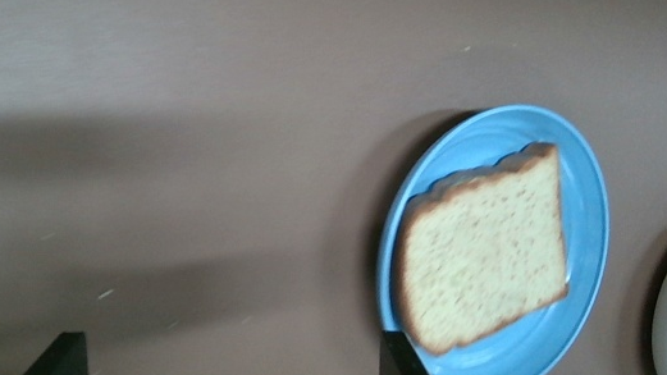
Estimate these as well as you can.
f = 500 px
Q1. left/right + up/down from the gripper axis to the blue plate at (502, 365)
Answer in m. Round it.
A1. Move the gripper 0.18 m right and 0.10 m down.

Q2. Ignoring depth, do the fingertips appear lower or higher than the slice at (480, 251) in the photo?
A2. In the photo, the fingertips appear lower than the slice at (480, 251).

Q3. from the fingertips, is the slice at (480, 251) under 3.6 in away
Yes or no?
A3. no

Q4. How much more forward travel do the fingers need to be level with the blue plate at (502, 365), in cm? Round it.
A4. The blue plate at (502, 365): 18 cm.

